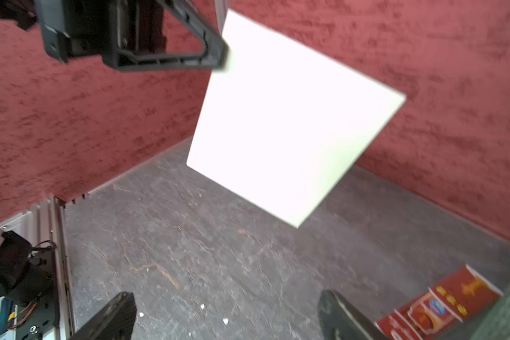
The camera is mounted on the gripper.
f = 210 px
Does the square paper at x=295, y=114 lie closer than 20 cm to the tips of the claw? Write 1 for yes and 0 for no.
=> 1
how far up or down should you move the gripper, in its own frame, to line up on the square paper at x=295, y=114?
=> up: 6.3 cm
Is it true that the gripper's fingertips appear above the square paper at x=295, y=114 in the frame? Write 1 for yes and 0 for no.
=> 0
